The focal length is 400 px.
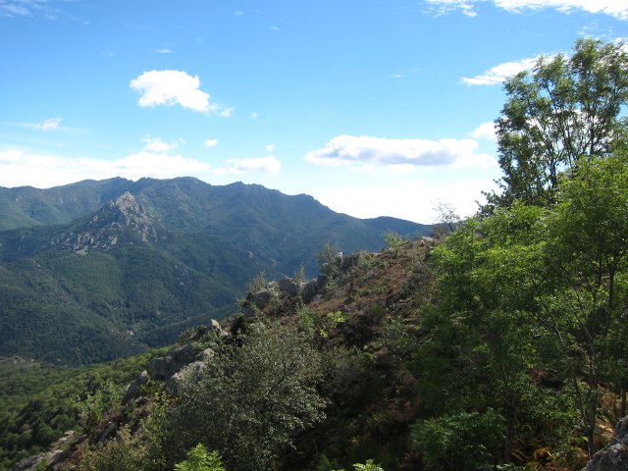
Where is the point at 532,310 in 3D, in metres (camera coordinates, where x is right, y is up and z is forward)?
(6.04, -2.08, 11.19)

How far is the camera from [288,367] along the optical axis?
64.8 feet

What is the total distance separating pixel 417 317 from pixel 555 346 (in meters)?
16.2

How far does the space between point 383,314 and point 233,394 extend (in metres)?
16.8

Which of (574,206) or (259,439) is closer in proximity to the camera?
(574,206)

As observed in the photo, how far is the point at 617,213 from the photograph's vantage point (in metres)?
9.34

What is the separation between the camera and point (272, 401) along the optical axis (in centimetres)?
1847

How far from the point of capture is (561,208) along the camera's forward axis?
10.7 metres

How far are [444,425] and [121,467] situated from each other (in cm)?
1560

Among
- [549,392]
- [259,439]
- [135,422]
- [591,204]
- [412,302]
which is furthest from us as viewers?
[135,422]

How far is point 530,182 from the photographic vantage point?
78.9 feet

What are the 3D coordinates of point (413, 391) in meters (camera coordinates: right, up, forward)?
(4.87, -7.60, 19.77)

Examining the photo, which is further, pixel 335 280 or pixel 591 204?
pixel 335 280

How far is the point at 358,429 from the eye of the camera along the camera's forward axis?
68.4 feet

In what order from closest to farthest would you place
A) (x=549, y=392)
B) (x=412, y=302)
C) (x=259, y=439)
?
(x=549, y=392), (x=259, y=439), (x=412, y=302)

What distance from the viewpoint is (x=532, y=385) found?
520 inches

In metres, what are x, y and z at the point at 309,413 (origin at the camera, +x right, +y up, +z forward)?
(-0.21, -8.55, 19.41)

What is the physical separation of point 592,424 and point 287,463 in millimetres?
15136

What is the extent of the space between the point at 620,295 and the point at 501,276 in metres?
2.92

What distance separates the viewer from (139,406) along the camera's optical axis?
4081cm

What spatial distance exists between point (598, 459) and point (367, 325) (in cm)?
2392

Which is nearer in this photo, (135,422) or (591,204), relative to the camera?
(591,204)

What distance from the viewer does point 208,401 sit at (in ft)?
59.0
